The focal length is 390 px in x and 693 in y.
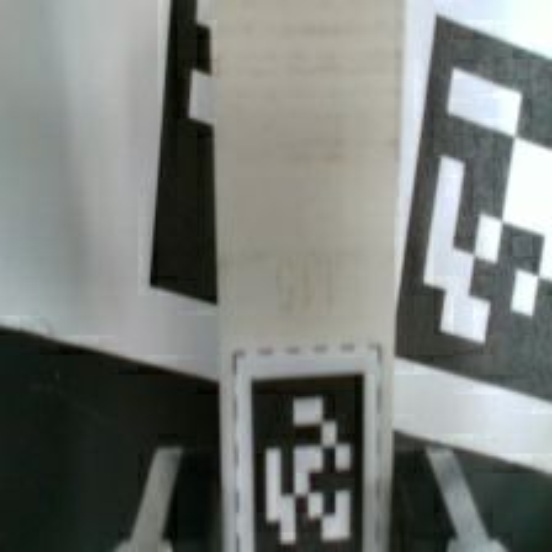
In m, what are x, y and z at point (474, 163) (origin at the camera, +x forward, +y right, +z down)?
(0.097, 0.048, -0.015)

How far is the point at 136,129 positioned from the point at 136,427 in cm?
4.1

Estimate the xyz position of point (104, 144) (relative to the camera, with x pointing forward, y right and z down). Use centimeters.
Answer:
(9.0, -4.0, -1.7)

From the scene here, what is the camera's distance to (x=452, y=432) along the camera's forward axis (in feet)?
0.34

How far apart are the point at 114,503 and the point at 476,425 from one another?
0.10 m

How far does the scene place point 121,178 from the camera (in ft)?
0.30

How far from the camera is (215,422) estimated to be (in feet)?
0.32

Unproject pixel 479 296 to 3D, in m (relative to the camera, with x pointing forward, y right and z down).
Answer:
(0.100, 0.051, 0.004)

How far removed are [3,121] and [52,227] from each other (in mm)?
17

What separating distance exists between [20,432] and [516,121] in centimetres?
12.9

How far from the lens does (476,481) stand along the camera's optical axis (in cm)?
10.6

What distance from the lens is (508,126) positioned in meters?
0.10

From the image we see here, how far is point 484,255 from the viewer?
3.90 inches

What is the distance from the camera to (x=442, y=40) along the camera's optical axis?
0.09m

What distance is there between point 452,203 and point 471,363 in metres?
0.03

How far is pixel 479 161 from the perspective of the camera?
3.80 inches

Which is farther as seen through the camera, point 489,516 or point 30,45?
point 489,516

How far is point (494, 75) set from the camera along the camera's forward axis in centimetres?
9.5

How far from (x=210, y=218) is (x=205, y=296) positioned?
0.01 m
